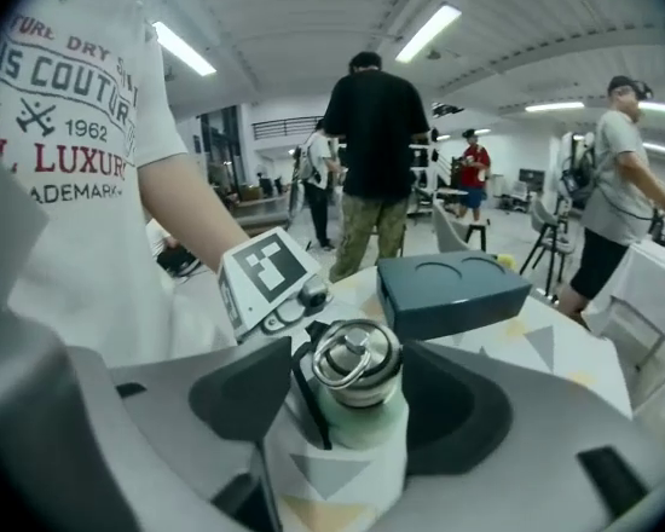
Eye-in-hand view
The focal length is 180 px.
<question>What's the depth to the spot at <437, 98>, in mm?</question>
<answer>The spot at <437, 98> sits 2610 mm from the camera.</answer>
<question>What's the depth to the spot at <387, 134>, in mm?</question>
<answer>The spot at <387, 134> sits 845 mm from the camera.</answer>
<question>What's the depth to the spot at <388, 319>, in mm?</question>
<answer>The spot at <388, 319> sits 266 mm from the camera.</answer>
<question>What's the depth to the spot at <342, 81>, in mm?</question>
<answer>The spot at <342, 81> sits 743 mm from the camera.</answer>
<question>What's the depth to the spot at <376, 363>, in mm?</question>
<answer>The spot at <376, 363> sits 97 mm from the camera.</answer>
